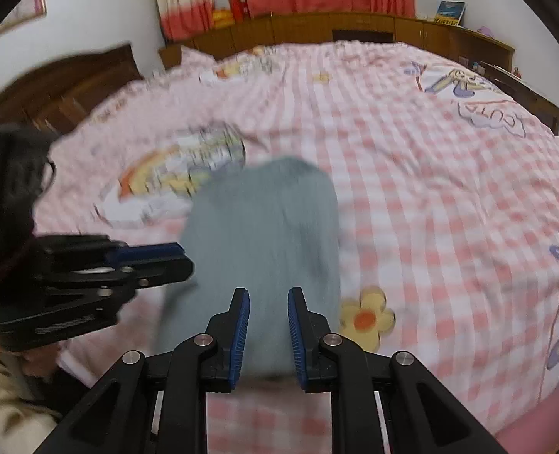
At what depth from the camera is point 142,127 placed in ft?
1.773

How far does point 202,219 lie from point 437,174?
292 mm

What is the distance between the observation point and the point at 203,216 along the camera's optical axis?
0.749 feet

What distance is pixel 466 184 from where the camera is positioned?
9.26 inches

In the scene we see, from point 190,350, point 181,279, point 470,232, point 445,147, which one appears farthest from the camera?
point 445,147

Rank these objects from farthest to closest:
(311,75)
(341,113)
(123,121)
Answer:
(123,121) > (311,75) > (341,113)

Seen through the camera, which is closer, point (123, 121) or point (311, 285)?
point (311, 285)

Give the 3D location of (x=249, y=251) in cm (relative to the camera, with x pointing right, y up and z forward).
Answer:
(-2.5, -2.1, 19.8)

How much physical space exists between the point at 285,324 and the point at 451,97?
51.2 centimetres

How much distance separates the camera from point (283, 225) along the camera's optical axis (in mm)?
206

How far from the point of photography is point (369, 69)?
505 mm

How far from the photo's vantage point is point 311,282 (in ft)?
0.566

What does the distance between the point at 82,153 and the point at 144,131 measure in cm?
28.5

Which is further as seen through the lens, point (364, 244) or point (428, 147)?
point (428, 147)

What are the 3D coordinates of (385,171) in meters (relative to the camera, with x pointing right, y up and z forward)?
(0.133, 0.070, 0.273)

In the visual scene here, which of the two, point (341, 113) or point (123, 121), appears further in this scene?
point (123, 121)

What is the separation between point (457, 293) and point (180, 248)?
0.235m

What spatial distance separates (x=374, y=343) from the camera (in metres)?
0.152

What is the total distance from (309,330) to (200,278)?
130 mm

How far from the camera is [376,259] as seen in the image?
0.625 ft

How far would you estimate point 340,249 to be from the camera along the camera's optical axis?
211 mm

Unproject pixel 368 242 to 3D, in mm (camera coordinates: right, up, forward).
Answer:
(81, -14, 206)

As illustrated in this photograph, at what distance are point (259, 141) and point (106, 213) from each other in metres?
0.282
